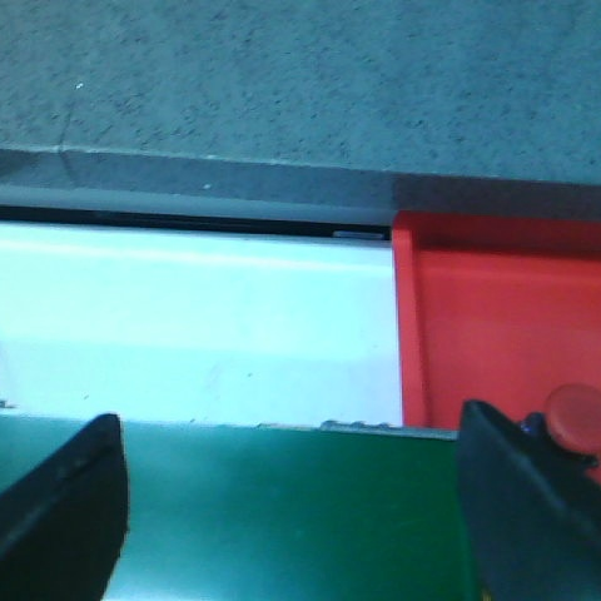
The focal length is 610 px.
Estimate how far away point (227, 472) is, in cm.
30.8
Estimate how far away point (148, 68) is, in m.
0.429
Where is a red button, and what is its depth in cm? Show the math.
Pixel: (584, 422)
Edges: (582, 385), (582, 453)
Apparent size = 453 - 385 = 68 px
Actual size: about 3.5 cm
Distance = focal length * actual size / apparent size = 610 * 3.5 / 68 = 31.4 cm
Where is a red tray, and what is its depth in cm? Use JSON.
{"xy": [520, 307], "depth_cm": 43.2}
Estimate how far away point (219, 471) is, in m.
0.308
